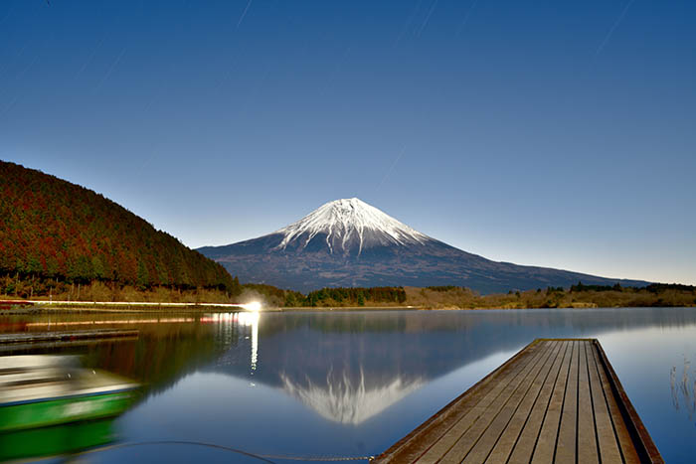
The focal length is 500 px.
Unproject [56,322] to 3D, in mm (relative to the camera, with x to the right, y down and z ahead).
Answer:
(-25720, 7974, 44500)

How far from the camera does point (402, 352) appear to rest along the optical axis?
2817 centimetres

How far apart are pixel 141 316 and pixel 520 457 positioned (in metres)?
66.3

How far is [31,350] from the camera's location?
23.6 m

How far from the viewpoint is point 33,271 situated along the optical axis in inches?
2852

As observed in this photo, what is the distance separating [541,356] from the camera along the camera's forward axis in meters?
20.0

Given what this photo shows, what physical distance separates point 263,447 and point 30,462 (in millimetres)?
3996

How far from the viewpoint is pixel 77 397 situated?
1230 cm

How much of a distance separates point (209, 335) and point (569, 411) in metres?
32.3

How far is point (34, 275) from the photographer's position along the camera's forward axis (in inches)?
2881

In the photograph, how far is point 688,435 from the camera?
11.1 m

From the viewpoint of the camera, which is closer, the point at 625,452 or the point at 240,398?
the point at 625,452

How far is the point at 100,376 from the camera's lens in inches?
568

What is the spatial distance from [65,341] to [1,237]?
55.9 metres

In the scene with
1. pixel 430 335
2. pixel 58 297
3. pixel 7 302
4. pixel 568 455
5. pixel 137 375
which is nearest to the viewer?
pixel 568 455

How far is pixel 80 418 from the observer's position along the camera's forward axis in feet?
38.0

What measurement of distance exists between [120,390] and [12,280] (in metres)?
67.9

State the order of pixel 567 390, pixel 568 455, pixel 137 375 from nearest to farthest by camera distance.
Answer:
pixel 568 455 < pixel 567 390 < pixel 137 375

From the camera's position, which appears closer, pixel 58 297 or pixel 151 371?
pixel 151 371

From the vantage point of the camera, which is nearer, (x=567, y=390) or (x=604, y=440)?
(x=604, y=440)

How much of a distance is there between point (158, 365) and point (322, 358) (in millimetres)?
7904

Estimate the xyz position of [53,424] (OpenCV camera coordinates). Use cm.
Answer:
(-644, 421, 1102)

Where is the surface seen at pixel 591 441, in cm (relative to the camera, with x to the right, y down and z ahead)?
(369, 319, 767)
